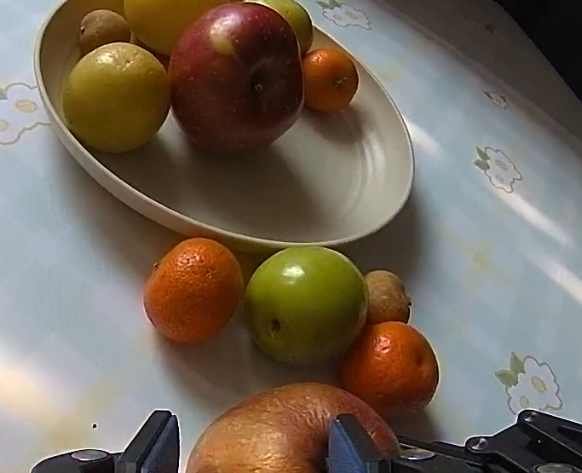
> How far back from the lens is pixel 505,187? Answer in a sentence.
It's 412 mm away.
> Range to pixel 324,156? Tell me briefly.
Approximately 337 mm.
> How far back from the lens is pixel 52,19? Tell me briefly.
277 mm, roughly.
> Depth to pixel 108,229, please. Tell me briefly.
Roughly 252 mm from the viewpoint.
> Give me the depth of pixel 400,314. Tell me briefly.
Around 264 mm.
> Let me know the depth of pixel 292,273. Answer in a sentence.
Pixel 292,273 sits about 228 mm away.
